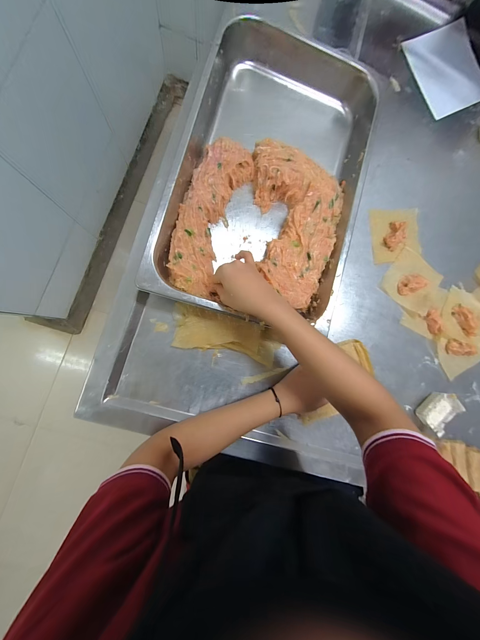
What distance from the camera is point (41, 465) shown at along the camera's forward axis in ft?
3.83

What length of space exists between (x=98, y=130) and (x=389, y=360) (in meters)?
1.23

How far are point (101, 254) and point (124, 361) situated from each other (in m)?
0.98

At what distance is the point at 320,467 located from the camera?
1.429 ft

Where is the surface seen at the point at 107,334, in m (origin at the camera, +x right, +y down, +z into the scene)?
(-0.225, 0.025, 0.394)

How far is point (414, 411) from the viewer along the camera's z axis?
48.1 centimetres

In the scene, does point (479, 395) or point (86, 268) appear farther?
point (86, 268)

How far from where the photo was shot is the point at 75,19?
653mm

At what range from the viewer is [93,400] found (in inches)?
15.09

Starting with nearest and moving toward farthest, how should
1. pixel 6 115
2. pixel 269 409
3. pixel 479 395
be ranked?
1. pixel 269 409
2. pixel 479 395
3. pixel 6 115

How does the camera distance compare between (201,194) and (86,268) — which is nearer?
(201,194)

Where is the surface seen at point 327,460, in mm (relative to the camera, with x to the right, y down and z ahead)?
(165, 265, 438)

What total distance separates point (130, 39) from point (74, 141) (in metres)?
0.51

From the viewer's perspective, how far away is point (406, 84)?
518 mm

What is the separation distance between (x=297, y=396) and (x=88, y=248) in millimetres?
1133

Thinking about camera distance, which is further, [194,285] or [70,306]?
[70,306]

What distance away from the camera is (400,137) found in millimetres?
517

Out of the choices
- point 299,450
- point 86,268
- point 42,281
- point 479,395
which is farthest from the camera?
point 86,268

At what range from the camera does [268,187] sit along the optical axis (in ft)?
1.41

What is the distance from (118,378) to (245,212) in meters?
0.38

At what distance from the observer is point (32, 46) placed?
0.58m

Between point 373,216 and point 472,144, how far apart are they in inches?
12.29

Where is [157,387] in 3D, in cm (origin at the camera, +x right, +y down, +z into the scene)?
(-14.5, 11.9, 40.8)
